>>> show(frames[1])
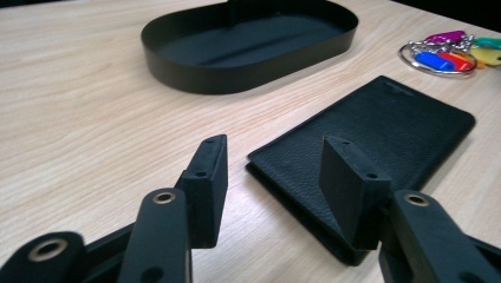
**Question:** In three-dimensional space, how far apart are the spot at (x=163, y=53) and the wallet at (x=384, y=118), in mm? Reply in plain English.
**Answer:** ~249 mm

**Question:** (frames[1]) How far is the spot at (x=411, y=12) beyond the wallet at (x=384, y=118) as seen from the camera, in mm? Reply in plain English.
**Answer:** 262 mm more distance.

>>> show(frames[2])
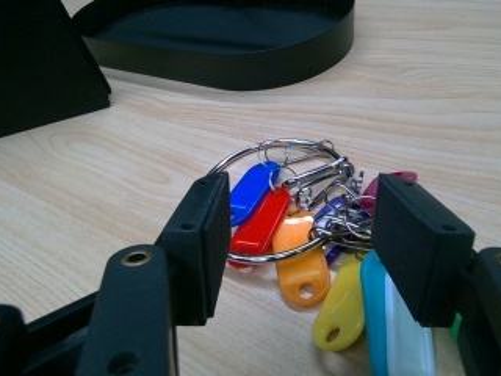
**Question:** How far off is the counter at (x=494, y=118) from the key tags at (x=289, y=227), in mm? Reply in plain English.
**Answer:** ~142 mm

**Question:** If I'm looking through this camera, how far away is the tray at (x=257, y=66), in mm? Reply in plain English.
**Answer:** Approximately 241 mm.

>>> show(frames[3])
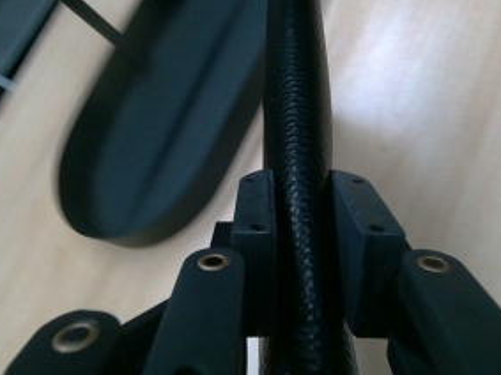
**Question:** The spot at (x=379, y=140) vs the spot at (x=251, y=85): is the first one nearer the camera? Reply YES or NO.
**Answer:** YES.

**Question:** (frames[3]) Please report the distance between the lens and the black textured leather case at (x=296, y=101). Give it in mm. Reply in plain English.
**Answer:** It's 126 mm away.

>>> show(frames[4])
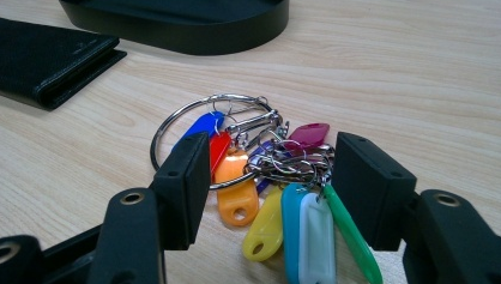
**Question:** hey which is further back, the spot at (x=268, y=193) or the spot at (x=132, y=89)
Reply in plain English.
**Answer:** The spot at (x=132, y=89) lies farther out.

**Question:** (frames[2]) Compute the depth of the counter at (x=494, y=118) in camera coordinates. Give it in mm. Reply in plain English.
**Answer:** Approximately 189 mm.

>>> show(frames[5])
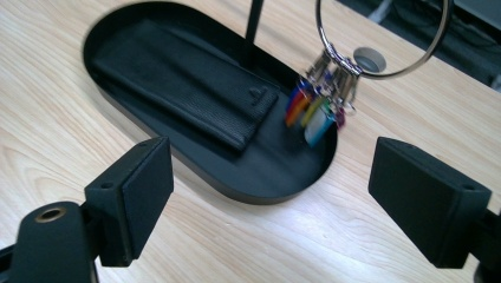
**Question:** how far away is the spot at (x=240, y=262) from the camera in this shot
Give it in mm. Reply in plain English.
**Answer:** Close to 221 mm.

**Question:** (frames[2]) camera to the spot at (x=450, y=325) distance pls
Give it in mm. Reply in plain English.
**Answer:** Its depth is about 74 mm.

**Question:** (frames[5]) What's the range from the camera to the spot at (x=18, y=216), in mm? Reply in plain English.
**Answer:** Approximately 212 mm.

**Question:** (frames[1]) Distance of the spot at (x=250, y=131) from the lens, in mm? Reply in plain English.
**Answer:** Close to 220 mm.

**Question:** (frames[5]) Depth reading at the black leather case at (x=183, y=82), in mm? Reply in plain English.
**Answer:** The camera is 274 mm from the black leather case at (x=183, y=82).

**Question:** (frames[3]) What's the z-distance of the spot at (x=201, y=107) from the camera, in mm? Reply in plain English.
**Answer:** 299 mm, roughly.

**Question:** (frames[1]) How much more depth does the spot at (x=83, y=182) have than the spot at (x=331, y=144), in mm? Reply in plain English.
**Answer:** Just about 80 mm.

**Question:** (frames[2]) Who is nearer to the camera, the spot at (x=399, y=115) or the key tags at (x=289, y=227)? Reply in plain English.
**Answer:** The key tags at (x=289, y=227) is closer to the camera.

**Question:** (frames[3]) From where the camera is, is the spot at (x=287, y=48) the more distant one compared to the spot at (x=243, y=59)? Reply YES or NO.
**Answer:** NO.

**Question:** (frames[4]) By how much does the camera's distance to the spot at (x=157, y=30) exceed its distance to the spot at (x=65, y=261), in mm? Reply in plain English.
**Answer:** by 184 mm

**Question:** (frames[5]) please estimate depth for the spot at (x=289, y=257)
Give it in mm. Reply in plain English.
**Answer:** Approximately 229 mm.

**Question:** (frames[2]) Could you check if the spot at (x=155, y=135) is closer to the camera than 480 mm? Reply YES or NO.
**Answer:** YES.

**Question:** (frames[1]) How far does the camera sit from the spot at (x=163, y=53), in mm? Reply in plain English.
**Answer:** 303 mm.

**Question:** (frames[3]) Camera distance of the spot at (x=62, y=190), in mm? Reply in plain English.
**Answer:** Roughly 301 mm from the viewpoint.

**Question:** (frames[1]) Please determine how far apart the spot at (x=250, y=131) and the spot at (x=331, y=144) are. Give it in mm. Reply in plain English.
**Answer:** Roughly 130 mm.

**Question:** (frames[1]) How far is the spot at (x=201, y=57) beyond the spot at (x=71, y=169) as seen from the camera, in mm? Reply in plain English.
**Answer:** It's 124 mm deeper.

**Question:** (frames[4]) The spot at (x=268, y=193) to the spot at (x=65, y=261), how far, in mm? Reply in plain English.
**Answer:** Roughly 95 mm.

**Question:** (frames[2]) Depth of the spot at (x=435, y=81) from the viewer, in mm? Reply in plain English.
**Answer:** Maybe 222 mm.

